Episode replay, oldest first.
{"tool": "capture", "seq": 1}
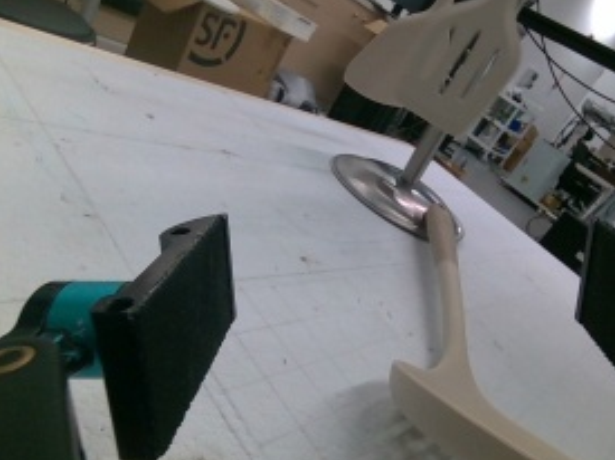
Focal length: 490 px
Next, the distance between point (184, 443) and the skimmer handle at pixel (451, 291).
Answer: The Euclidean distance from point (184, 443) to the skimmer handle at pixel (451, 291) measures 21.2 cm.
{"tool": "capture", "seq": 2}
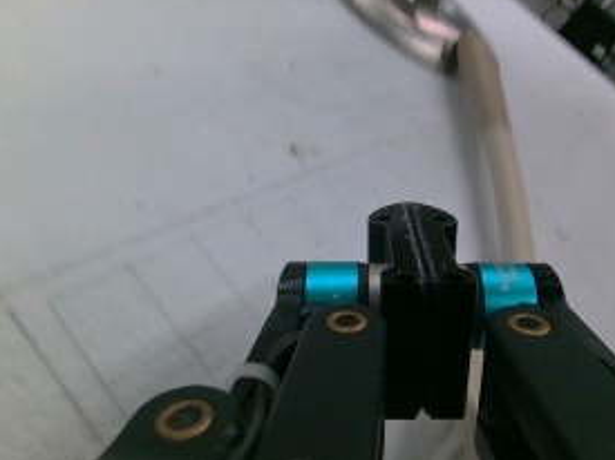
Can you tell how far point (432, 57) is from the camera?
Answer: Point (432, 57) is at a depth of 29.6 cm.
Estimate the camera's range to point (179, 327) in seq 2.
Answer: Relative to the camera, point (179, 327) in seq 2 sits at a depth of 12.3 cm.
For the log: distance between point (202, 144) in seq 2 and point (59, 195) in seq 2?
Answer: As the crow flies, point (202, 144) in seq 2 to point (59, 195) in seq 2 is 4.9 cm.
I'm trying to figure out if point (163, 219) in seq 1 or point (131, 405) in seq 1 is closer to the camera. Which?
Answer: In the comparison between point (163, 219) in seq 1 and point (131, 405) in seq 1, the closer to the camera is point (131, 405) in seq 1.
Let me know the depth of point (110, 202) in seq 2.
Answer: The camera is separated from point (110, 202) in seq 2 by 13.8 cm.
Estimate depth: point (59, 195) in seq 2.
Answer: Along the camera's viewing axis, point (59, 195) in seq 2 is 13.3 cm out.
